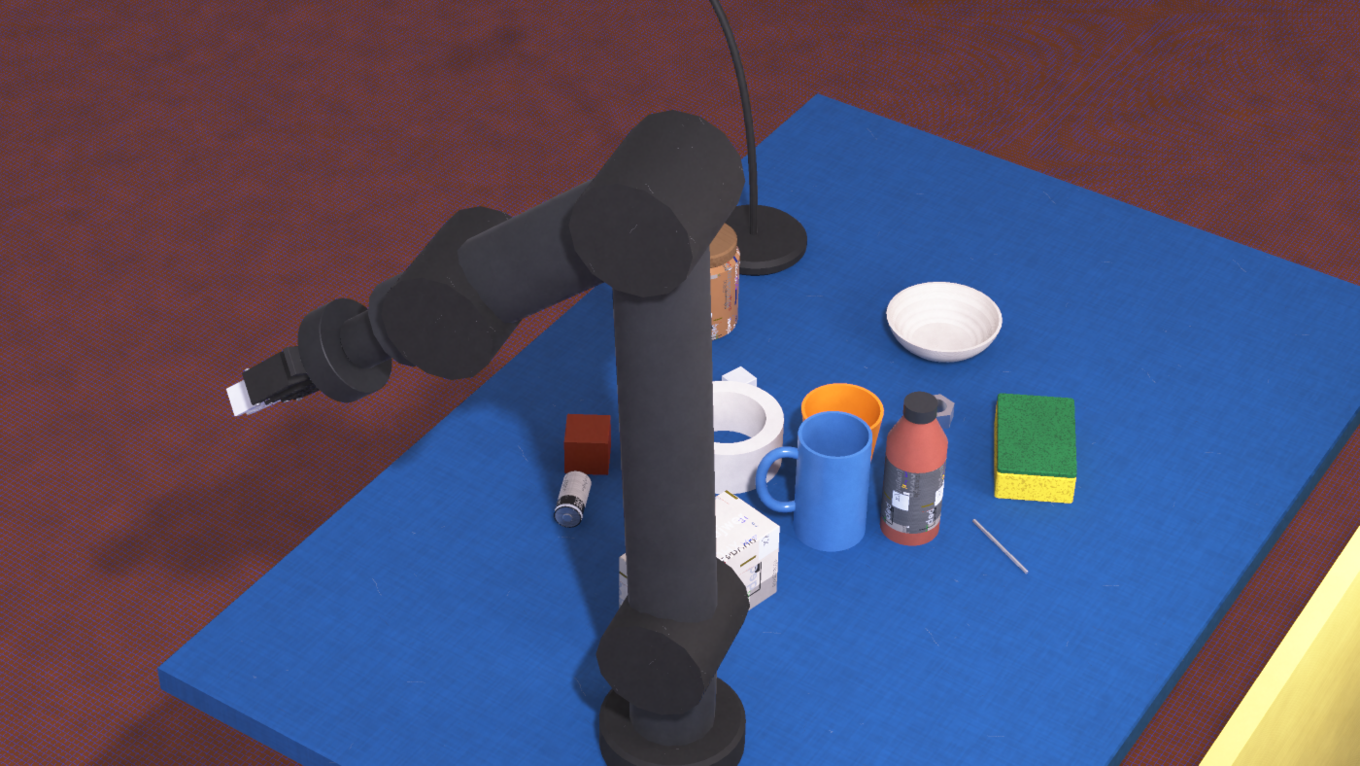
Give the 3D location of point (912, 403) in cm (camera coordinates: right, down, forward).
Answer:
(20.5, 1.8, 225.9)

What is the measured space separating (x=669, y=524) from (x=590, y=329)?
0.66 metres

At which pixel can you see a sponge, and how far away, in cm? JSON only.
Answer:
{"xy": [1035, 448], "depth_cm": 238.2}

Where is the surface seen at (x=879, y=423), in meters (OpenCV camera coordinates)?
(0.182, 0.037, 2.341)

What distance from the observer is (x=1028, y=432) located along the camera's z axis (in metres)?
2.40

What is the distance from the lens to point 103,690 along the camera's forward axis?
330.4 centimetres

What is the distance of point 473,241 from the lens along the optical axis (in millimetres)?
1907

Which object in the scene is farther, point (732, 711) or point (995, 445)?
point (995, 445)

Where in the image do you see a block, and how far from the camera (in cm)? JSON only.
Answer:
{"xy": [588, 443], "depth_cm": 237.7}

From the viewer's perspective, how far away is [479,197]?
4178 mm

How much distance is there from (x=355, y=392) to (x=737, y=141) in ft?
7.79

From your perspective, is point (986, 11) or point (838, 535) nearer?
point (838, 535)

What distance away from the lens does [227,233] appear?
13.421ft

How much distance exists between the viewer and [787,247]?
2.66 metres

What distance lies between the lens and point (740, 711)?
83.47 inches

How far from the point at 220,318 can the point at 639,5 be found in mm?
1136

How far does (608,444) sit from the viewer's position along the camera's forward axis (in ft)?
7.83

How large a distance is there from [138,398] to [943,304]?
1590 millimetres

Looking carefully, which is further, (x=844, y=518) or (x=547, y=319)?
(x=547, y=319)
